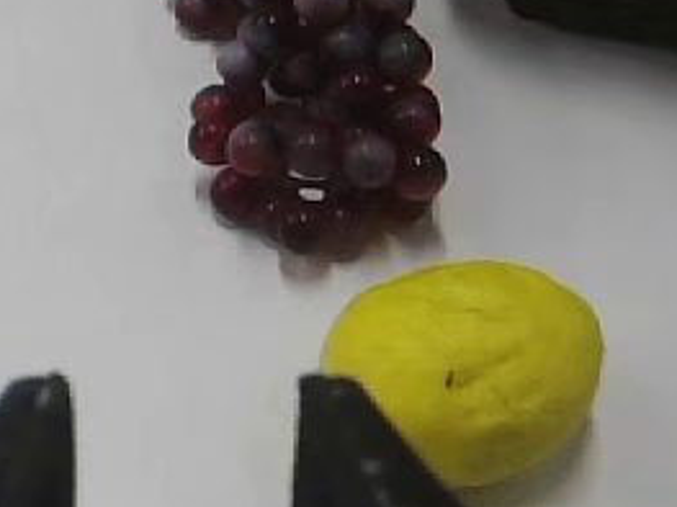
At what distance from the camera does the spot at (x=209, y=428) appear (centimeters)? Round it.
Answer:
37 centimeters
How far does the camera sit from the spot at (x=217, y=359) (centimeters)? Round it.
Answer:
38 centimeters
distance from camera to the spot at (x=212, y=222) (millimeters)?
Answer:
416 millimeters
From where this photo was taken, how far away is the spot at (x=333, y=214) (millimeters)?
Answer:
400 millimeters
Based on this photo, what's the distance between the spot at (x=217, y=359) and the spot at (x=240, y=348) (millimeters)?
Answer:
8 millimeters
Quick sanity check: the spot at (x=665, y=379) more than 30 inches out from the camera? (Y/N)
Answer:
N
